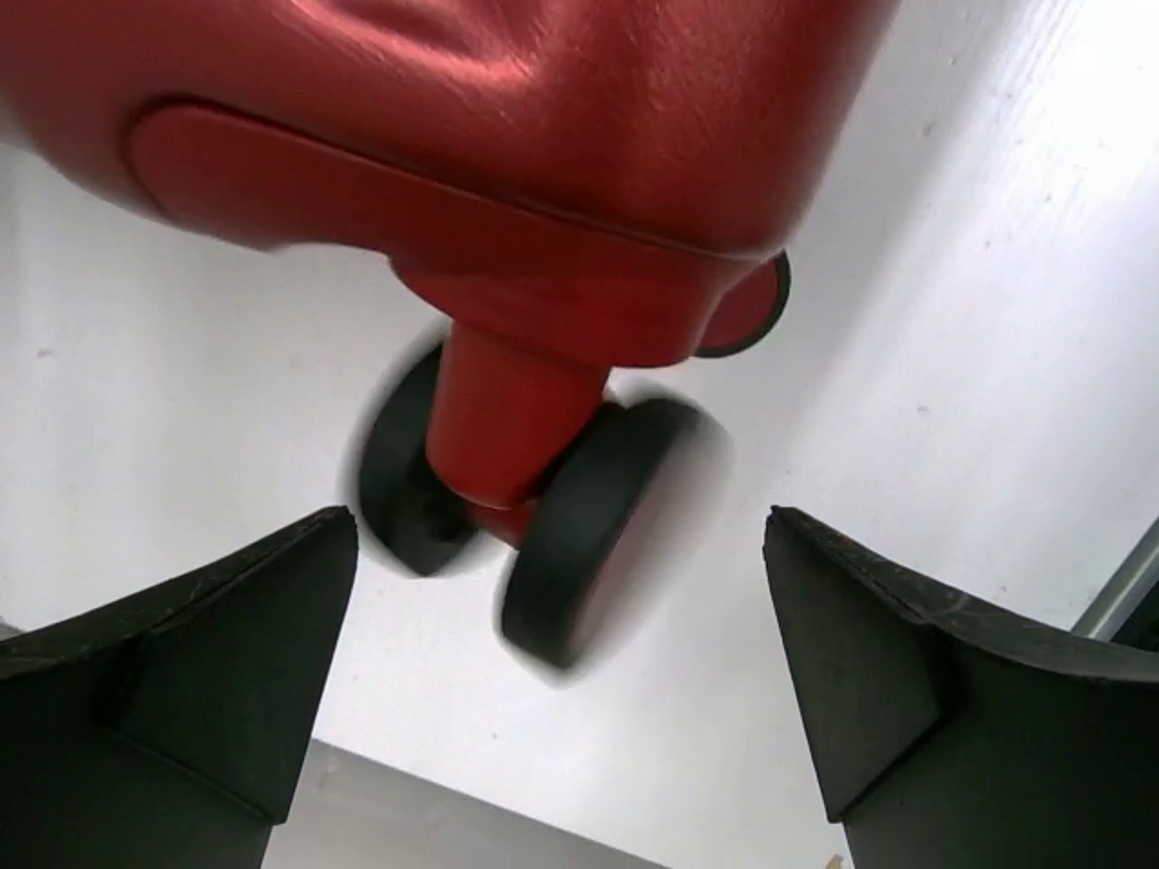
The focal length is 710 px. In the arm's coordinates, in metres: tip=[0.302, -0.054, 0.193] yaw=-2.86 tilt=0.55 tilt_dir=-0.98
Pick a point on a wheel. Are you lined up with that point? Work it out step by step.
Wheel: at (593, 529)
Spot straight below the gripper: (647, 338)
Offset right in the picture ≈ 0.011 m (as if seen from straight overhead; perspective puts the point's pixel left of the landing spot)
Offset up in the picture ≈ 0.010 m (as if seen from straight overhead; perspective puts the point's pixel below the landing spot)
Picture right, in the arm's axes = (cos(yaw), sin(yaw)) = (cos(-2.86), sin(-2.86)) = (-0.961, -0.278)
Picture up, in the arm's axes = (-sin(yaw), cos(yaw)) = (0.278, -0.961)
Move = offset right × picture right + offset up × picture up = 0.011 × (-0.961, -0.278) + 0.010 × (0.278, -0.961) = (-0.008, -0.013) m
New position = tip + move = (0.302, -0.054) + (-0.008, -0.013) = (0.294, -0.067) m
Distance to move = √((-0.008)² + (-0.013)²) = 0.015 m
Lined up (within 0.02 m)? 0.015 < 0.02, so yes
